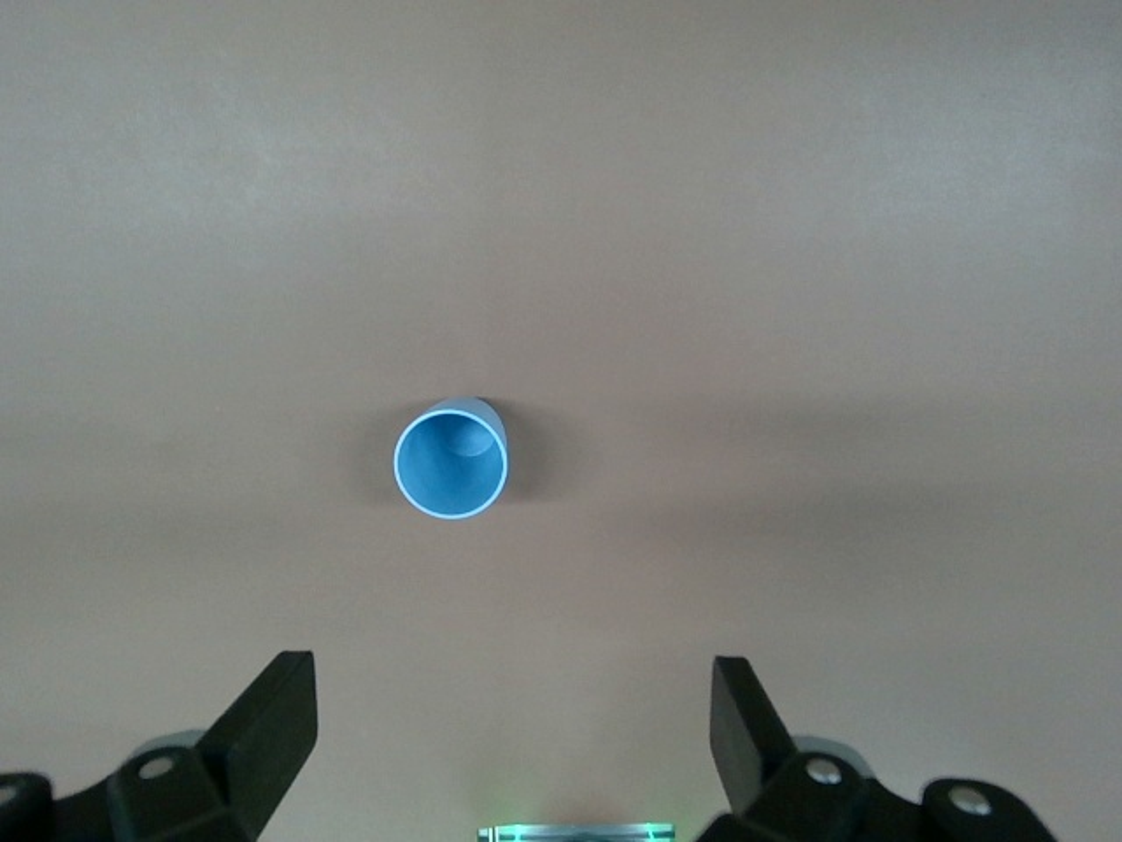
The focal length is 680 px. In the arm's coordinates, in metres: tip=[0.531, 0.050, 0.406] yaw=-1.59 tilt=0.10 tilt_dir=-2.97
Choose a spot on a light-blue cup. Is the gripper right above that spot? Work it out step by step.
Light-blue cup: pixel (449, 456)
Where the gripper would land: (538, 391)
Offset right in the image ≈ -0.073 m
Offset up in the image ≈ -0.052 m
Image right, in the arm's axes = (cos(yaw), sin(yaw)) = (cos(-1.59), sin(-1.59)) = (-0.019, -1.000)
Image up, in the arm's axes = (-sin(yaw), cos(yaw)) = (1.000, -0.019)
Move = offset right × image right + offset up × image up = -0.073 × (-0.019, -1.000) + (-0.052) × (1.000, -0.019) = (-0.051, 0.074) m
New position = tip + move = (0.531, 0.050) + (-0.051, 0.074) = (0.480, 0.124) m
Distance to move = √((-0.051)² + 0.074²) = 0.090 m
Lined up (within 0.02 m)? 0.090 ≥ 0.02, so no
